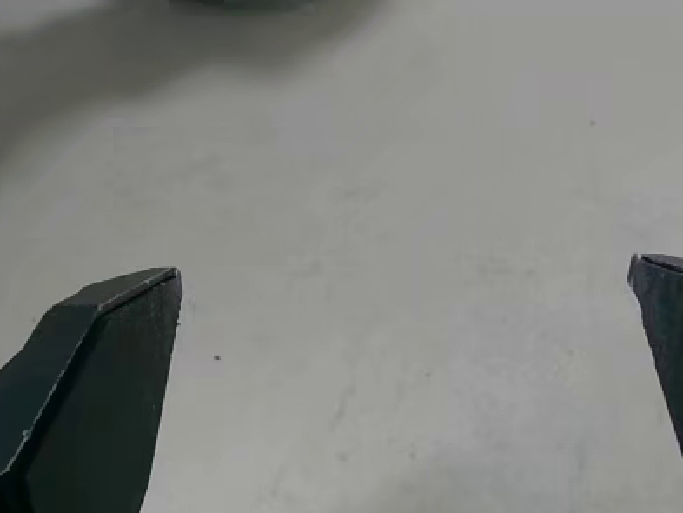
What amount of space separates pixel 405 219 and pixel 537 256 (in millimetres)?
39

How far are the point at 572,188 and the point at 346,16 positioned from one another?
0.397 ft

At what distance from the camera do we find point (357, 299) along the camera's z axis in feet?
0.605

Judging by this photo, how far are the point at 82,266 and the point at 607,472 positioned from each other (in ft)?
0.477

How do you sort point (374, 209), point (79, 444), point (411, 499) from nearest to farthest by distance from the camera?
point (79, 444)
point (411, 499)
point (374, 209)

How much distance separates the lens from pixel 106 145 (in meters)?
0.224

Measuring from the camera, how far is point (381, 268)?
19.1 cm

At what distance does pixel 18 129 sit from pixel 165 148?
0.055 meters

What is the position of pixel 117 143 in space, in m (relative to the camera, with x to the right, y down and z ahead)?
(-0.075, -0.038, 0.225)

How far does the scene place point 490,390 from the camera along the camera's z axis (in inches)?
6.56

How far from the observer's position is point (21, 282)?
19.1 centimetres

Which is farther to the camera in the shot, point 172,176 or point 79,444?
point 172,176

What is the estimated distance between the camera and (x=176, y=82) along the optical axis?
245mm

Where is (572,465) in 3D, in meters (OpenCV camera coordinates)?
(0.052, 0.046, 0.156)

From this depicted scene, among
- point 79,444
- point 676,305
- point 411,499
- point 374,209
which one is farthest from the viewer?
point 374,209

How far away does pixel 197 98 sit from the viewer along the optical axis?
23.9 centimetres

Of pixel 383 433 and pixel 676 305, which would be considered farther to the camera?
pixel 383 433

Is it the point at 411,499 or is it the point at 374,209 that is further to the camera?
the point at 374,209

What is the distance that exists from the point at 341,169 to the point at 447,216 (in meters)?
0.038

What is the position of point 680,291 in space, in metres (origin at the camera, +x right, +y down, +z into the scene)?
(0.046, 0.005, 0.093)

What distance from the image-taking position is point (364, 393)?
0.550 ft

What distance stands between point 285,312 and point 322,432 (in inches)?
1.37

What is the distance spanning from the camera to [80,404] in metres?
0.069
